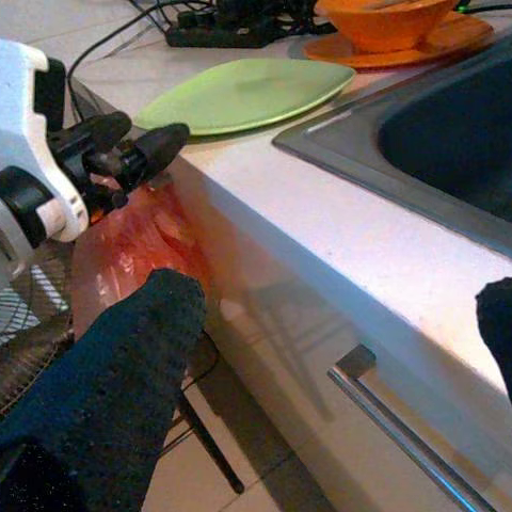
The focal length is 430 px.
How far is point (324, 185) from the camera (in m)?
0.31
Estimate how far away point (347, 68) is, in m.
0.44
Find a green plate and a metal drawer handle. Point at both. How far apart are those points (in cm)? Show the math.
Green plate: pixel (246, 93), depth ≈ 49.4 cm
Metal drawer handle: pixel (357, 362), depth ≈ 26.7 cm
Gap in the image plane ≈ 27.4 cm
Depth gap = 49.4 - 26.7 = 22.7 cm
Distance = sqrt(gap in the image plane^2 + depth gap^2) = sqrt(27.4^2 + 22.7^2) = 35.6 cm
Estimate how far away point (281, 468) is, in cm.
85.8
